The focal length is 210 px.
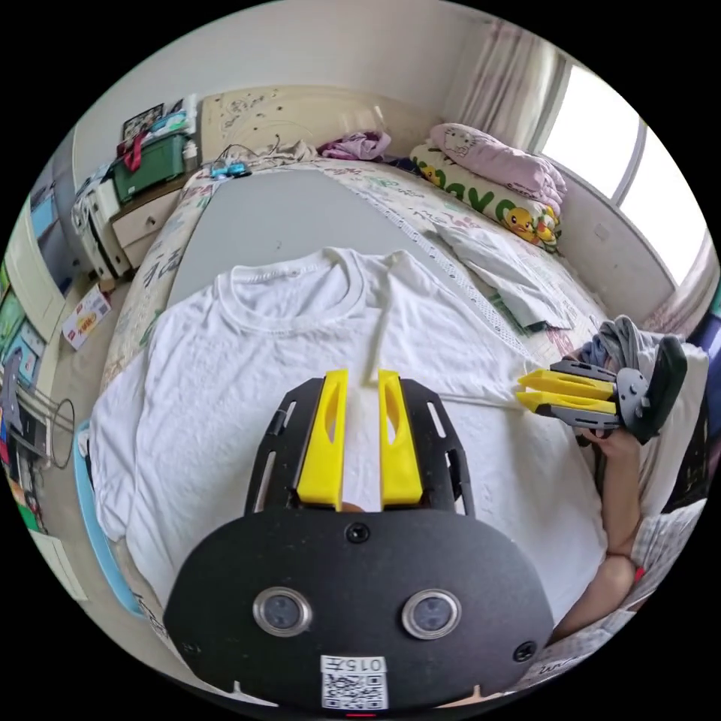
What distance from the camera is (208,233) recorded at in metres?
0.346

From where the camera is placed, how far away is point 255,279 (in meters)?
0.273

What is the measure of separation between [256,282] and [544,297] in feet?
2.051

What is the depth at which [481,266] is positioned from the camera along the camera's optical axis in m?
0.416

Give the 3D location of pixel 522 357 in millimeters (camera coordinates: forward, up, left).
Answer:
(287, 17, -258)

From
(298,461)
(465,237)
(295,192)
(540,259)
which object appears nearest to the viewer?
(298,461)

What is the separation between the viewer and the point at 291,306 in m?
0.258

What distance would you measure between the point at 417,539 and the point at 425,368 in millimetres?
209

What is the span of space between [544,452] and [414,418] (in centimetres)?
26.7

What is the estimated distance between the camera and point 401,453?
0.242ft

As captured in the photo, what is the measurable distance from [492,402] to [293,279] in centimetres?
31.8

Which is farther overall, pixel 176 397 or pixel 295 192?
pixel 295 192

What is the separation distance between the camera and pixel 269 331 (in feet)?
0.762

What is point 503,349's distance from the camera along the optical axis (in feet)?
0.934

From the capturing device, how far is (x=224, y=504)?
13.7cm

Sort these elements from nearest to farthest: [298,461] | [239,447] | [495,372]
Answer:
[298,461] → [239,447] → [495,372]

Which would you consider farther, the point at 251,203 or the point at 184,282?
the point at 251,203

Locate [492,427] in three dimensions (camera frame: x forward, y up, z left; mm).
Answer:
(213, -70, -149)

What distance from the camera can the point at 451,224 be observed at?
0.583 meters

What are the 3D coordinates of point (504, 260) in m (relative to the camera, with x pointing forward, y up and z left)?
(0.406, 0.260, -0.341)

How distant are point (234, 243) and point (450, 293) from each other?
1.381 ft

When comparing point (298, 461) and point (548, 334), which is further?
point (548, 334)

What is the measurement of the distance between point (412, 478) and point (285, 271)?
317 mm
